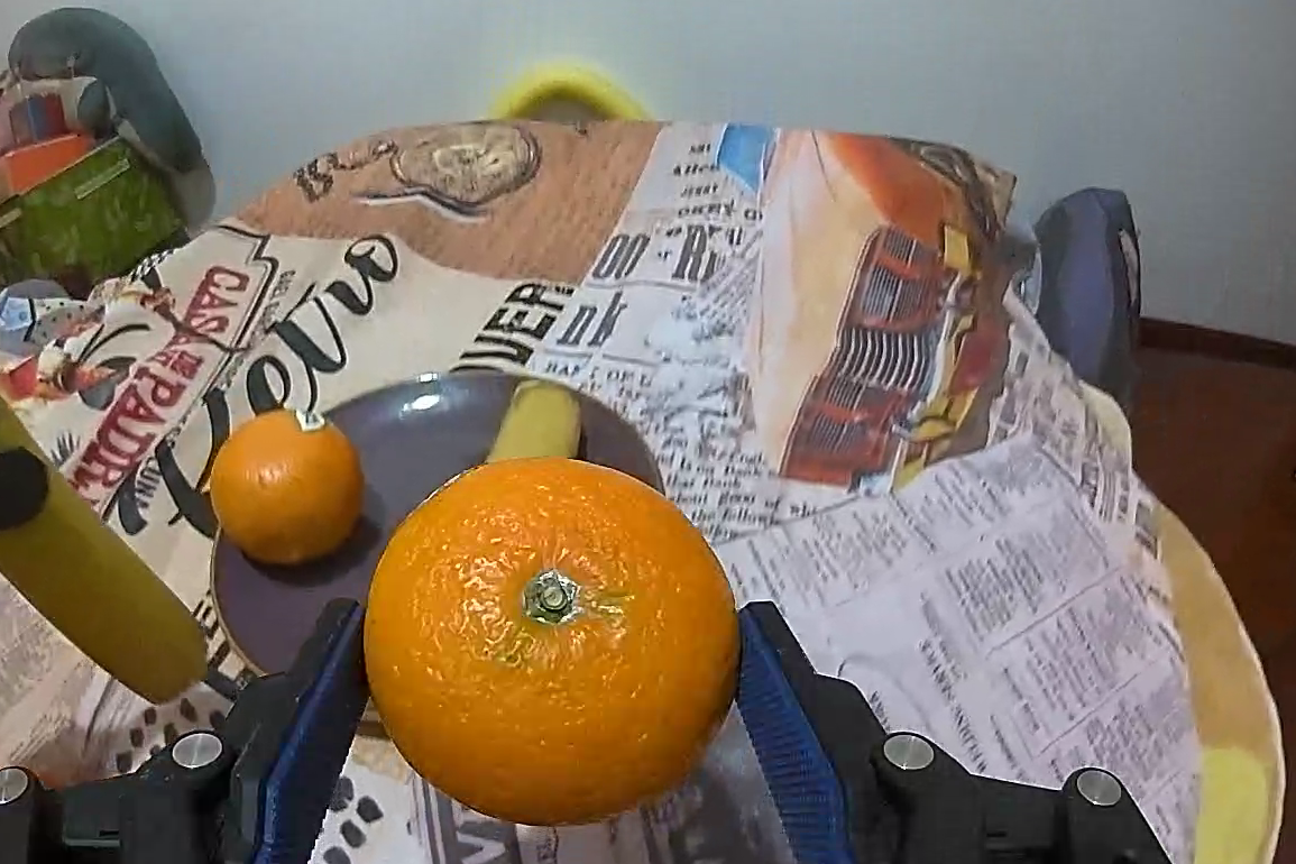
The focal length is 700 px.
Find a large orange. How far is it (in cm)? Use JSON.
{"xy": [551, 615], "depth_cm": 9.6}
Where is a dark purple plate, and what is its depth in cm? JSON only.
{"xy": [420, 433], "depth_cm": 34.0}
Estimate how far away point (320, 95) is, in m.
1.31
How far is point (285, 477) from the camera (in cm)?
26.1
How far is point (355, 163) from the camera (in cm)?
56.6
